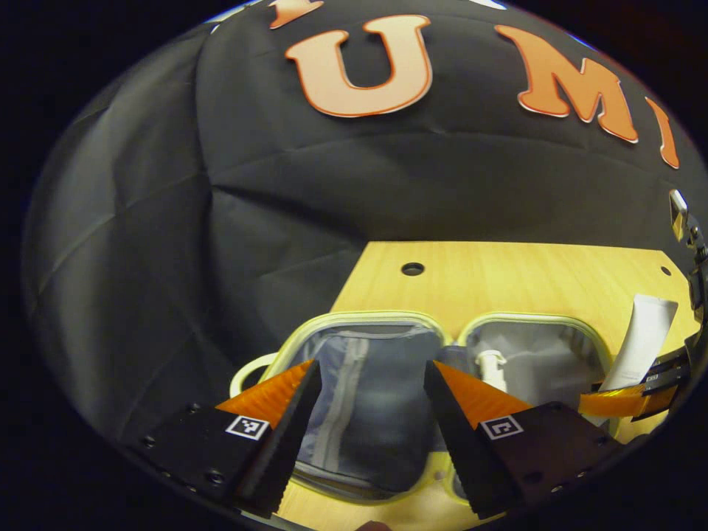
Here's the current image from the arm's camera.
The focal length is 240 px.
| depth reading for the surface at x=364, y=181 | 0.502 meters. |
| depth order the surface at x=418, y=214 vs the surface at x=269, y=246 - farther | The surface at x=269, y=246. |
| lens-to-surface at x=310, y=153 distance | 0.480 meters. |
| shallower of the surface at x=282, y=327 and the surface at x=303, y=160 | The surface at x=303, y=160. |
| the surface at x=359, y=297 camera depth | 0.504 meters. |
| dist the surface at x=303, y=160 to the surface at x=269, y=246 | 0.320 meters. |
